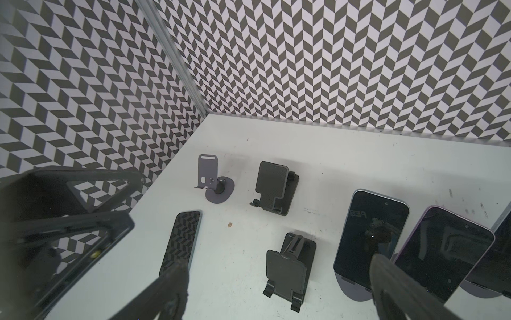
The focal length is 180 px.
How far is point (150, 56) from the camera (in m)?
0.59
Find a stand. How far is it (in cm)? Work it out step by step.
Position in the image: (277, 180)
Edge pixels: (267, 210), (281, 165)
Size in the image = √((281 − 267)² + (210 − 165)²) = 47 px
Physical size ≈ 10.0 cm
Depth = focal length × physical size / size in the image = 180 × 10.0 / 47 = 38.3 cm
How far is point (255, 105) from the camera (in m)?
0.65
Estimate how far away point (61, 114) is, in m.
0.42
